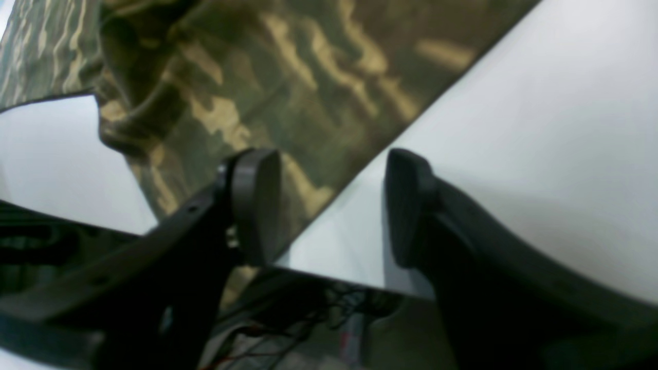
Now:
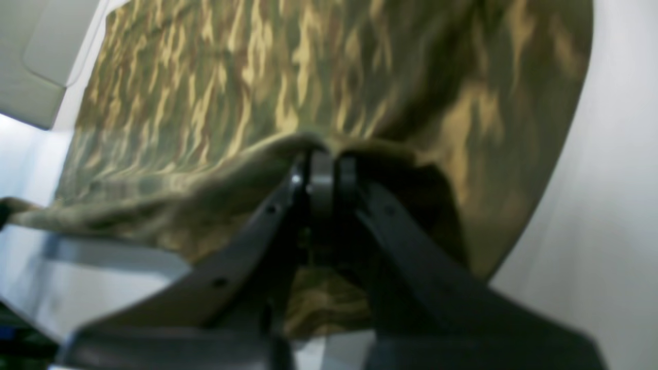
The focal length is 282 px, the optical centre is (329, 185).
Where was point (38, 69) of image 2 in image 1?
out of view
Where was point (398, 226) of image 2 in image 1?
on the gripper
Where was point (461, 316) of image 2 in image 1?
on the gripper
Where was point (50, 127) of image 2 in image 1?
out of view
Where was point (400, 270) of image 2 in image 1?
on the gripper
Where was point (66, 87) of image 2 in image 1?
out of view
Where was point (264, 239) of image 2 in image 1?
on the gripper
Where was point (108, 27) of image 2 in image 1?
out of view
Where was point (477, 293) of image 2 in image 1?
on the gripper
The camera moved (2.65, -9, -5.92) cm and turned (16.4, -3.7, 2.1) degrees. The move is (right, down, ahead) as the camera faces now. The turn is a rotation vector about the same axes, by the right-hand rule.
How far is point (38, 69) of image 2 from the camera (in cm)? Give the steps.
In image 1: out of view, so can't triangulate
Estimated depth ≈ 58.0 cm
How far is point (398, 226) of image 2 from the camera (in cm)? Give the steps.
In image 1: it moves with the camera, so can't triangulate
Estimated depth ≈ 7.7 cm
